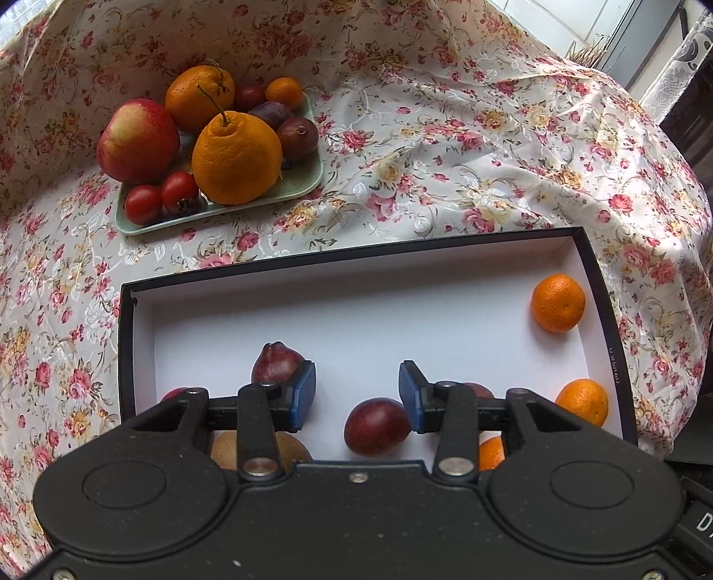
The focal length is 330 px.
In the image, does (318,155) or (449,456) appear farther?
(318,155)

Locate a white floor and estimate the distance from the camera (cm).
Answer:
(356, 307), 21.2 cm

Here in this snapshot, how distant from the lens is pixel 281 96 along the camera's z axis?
0.254 m

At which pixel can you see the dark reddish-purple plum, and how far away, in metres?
(377, 425), 0.149 metres

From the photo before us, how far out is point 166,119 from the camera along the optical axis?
0.211 meters

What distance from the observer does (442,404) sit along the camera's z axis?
0.331ft

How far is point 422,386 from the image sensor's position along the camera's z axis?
11.2 cm

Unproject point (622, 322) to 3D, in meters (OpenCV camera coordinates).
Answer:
(0.229, 0.027, 0.222)

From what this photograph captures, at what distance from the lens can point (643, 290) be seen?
0.747ft

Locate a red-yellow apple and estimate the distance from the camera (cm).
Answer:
(137,140), 19.1 cm

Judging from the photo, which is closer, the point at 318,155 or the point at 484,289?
the point at 484,289

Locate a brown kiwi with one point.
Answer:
[285, 446]

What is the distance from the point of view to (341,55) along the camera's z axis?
0.869 feet

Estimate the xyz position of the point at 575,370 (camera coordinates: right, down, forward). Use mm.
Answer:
(162, 59, 206)

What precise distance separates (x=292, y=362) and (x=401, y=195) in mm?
151

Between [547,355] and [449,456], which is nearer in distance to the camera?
[449,456]

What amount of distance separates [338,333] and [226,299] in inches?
3.04

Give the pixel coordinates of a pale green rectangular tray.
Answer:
[308, 178]

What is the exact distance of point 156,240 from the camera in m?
0.228

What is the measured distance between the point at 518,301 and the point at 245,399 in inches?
7.86

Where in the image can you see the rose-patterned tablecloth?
[445,147]

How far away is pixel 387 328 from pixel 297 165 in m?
0.152

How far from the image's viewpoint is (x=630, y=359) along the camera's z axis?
0.214 metres
